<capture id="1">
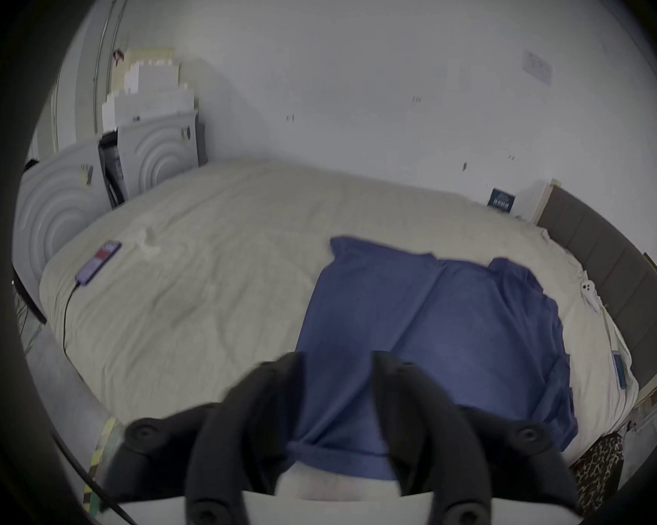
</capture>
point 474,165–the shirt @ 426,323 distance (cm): 105
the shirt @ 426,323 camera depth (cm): 33
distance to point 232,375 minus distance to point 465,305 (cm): -13
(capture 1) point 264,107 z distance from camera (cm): 96
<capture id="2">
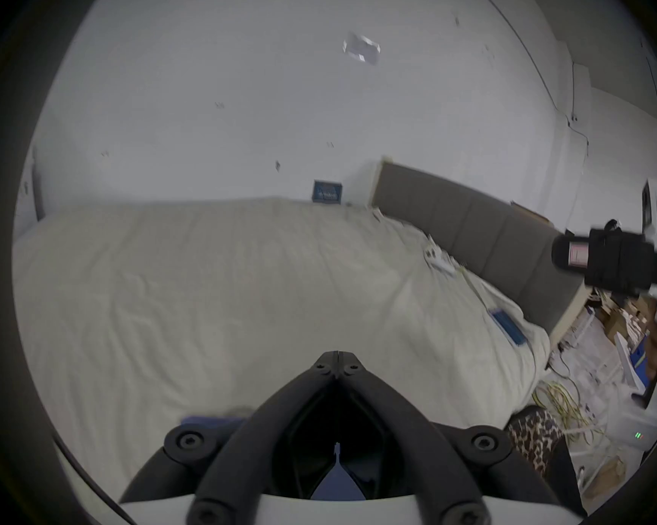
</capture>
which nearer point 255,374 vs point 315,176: point 255,374
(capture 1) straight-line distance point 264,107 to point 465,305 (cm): 129
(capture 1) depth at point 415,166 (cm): 100
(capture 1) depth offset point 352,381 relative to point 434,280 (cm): -16
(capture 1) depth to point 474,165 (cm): 90
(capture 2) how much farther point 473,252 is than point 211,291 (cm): 26
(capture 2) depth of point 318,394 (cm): 7
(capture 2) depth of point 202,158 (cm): 85
